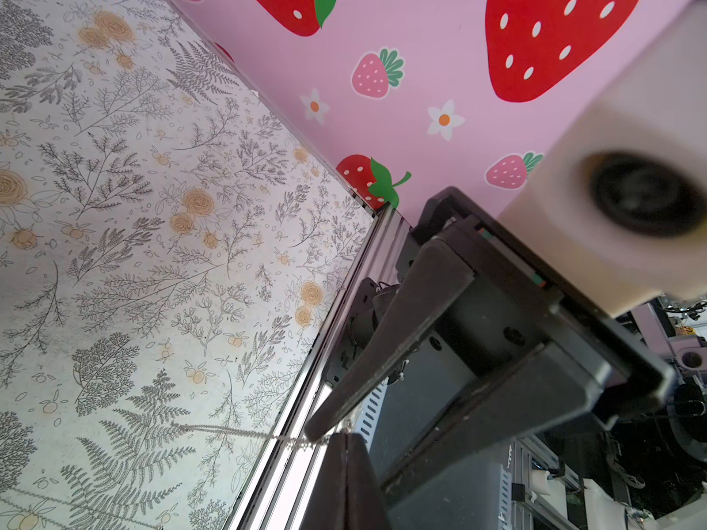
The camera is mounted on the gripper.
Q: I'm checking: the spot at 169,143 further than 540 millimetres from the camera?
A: No.
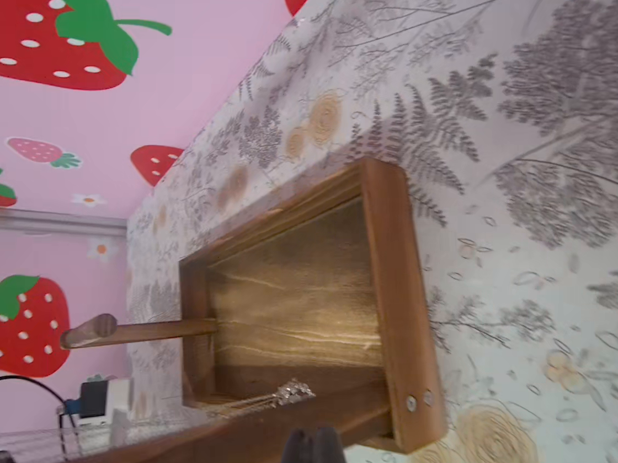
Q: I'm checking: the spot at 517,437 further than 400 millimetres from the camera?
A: No.
